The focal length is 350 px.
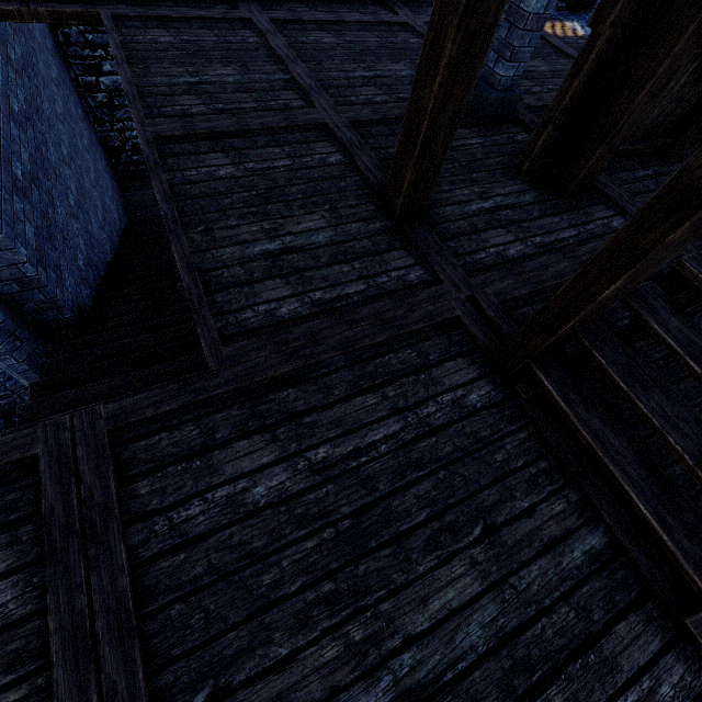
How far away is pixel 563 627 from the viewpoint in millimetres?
1955

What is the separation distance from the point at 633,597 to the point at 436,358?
186 centimetres

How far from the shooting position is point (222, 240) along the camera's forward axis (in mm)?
3049

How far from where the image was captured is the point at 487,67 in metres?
4.61

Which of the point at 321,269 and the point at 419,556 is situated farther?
the point at 321,269

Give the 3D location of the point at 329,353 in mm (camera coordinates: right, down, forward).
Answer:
(-158, 20, 2594)

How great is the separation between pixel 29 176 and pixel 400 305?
5144mm

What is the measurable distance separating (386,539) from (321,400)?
94cm

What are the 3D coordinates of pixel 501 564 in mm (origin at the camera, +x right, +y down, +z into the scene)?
(890, 1260, 2072)

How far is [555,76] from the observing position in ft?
20.6

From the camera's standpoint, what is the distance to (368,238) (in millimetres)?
3346

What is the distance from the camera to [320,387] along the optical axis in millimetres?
2479

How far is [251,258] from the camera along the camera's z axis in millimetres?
2998

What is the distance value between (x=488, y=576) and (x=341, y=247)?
8.87ft

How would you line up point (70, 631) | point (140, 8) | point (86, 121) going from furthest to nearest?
1. point (86, 121)
2. point (140, 8)
3. point (70, 631)

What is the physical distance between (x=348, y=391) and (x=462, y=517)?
3.54 ft

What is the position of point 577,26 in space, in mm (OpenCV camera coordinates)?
(5142, -7359, 7969)

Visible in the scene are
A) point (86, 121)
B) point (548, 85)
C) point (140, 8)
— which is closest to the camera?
point (140, 8)

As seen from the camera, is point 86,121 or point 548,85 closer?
point 548,85

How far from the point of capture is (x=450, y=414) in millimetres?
2525

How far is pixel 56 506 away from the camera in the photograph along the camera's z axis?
186 centimetres

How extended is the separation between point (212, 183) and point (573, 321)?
10.9 ft

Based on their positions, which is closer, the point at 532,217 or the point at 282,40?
the point at 532,217
